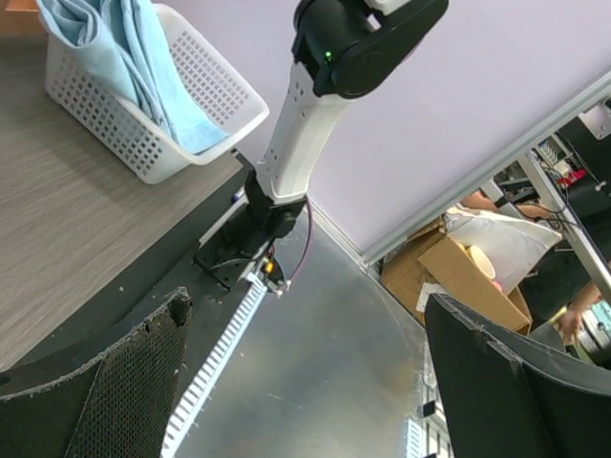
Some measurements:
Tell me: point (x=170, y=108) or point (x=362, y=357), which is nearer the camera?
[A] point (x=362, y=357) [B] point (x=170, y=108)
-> B
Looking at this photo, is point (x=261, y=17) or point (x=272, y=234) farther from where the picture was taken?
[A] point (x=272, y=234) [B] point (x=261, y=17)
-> B
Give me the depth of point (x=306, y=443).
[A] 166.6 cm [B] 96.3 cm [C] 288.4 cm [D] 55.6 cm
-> D
